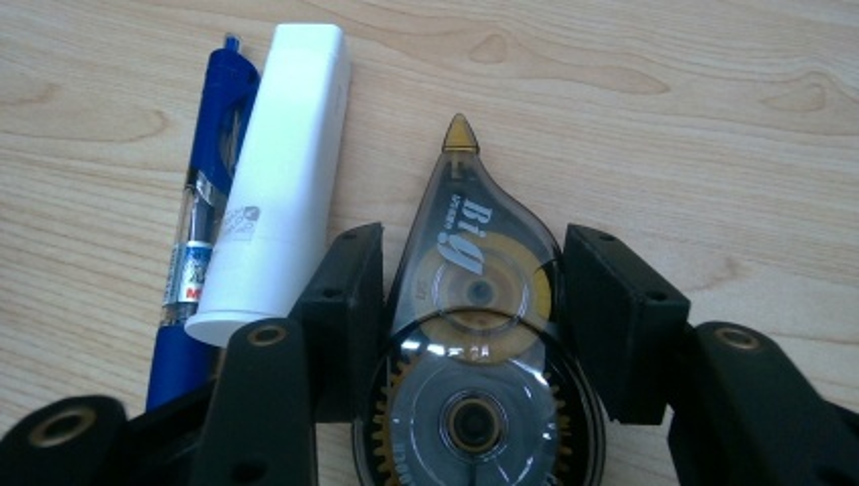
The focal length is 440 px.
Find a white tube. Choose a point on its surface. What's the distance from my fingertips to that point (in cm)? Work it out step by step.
Where the fingertips would meet: pixel (463, 268), depth ~ 11.2 cm
White tube: pixel (270, 246), depth ~ 9.0 cm
Ahead = object depth - fingertip depth = 9.0 - 11.2 = -2.2 cm
Right of the fingertips ~ -4.1 cm
Down from the fingertips ~ -0.6 cm
Straight-line distance = sqrt(ahead**2 + right**2 + down**2) = sqrt((-2.2)**2 + (-4.1)**2 + (-0.6)**2) = 4.7 cm
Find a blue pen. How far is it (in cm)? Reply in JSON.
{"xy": [183, 357], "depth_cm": 9.5}
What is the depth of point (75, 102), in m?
0.138
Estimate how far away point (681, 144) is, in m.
0.130
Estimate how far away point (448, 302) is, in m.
0.083
